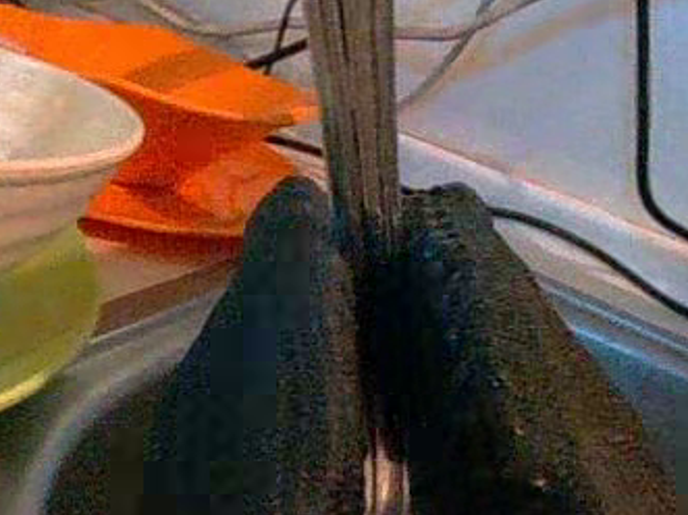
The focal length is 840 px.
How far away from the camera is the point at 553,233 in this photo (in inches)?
20.39

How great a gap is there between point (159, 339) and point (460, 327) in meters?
0.237

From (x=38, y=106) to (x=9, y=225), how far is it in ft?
0.274

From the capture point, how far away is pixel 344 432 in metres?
0.063

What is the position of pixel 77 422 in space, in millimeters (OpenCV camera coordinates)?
(-75, 46, 241)

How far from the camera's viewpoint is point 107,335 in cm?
27.9

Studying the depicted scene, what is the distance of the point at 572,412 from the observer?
0.212 feet

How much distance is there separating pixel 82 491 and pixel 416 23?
1.234 ft

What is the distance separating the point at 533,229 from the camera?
522 millimetres

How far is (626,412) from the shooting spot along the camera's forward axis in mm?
68

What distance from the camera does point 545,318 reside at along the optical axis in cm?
7.3

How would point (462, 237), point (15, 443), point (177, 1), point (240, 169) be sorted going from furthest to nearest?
point (177, 1) > point (240, 169) > point (15, 443) > point (462, 237)

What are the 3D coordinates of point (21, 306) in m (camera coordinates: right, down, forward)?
(-0.091, 0.013, 0.235)

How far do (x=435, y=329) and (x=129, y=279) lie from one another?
262mm

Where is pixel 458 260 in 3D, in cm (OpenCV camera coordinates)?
(1.1, 0.0, 7.9)

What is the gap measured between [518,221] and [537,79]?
0.289 ft

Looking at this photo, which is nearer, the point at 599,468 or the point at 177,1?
the point at 599,468

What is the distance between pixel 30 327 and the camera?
0.224 meters

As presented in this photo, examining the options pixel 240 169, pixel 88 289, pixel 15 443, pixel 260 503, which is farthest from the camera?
pixel 240 169

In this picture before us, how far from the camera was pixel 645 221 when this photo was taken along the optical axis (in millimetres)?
504

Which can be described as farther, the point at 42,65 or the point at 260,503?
the point at 42,65
